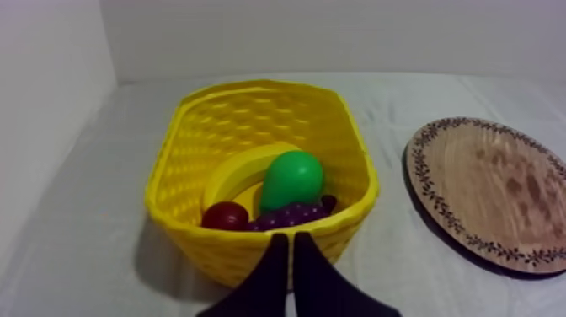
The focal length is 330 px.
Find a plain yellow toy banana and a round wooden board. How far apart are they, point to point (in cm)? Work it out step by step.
Plain yellow toy banana: pixel (238, 173), depth ≈ 38.5 cm
Round wooden board: pixel (488, 176), depth ≈ 37.1 cm
Gap in the image plane ≈ 32.5 cm
Depth gap = 38.5 − 37.1 = 1.4 cm
Distance = √(gap in the image plane² + depth gap²) = √(32.5² + 1.4²) = 32.5 cm
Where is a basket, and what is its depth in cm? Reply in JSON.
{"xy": [237, 115], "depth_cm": 38.9}
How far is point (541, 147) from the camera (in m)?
0.40
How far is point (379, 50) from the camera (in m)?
0.61
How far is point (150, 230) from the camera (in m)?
0.34
